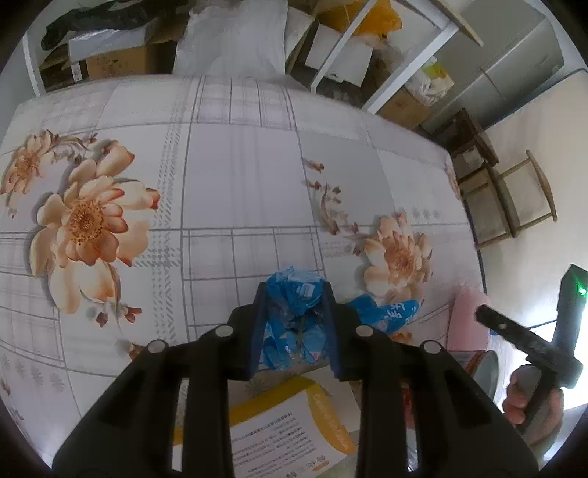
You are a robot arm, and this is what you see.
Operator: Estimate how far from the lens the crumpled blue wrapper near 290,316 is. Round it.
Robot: It's about 11 centimeters away.
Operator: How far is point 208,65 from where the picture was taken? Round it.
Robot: I'd estimate 67 centimeters.
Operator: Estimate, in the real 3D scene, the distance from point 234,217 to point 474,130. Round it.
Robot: 142 centimeters
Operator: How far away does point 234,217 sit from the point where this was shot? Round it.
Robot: Roughly 15 centimeters from the viewpoint.
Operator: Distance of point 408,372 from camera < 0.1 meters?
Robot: Yes
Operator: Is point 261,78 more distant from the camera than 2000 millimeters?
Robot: No
